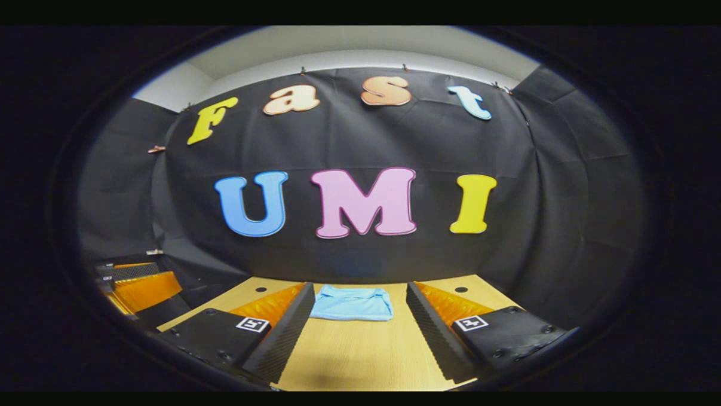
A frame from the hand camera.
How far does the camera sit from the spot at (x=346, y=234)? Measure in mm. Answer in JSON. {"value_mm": 681}
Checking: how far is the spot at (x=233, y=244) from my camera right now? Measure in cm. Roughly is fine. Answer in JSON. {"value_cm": 66}
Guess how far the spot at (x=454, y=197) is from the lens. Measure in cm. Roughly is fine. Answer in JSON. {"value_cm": 65}
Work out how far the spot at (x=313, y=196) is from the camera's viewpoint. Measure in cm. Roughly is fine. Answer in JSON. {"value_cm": 66}
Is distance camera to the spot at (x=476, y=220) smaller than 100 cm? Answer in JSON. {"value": true}
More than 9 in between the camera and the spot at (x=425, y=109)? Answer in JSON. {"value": true}
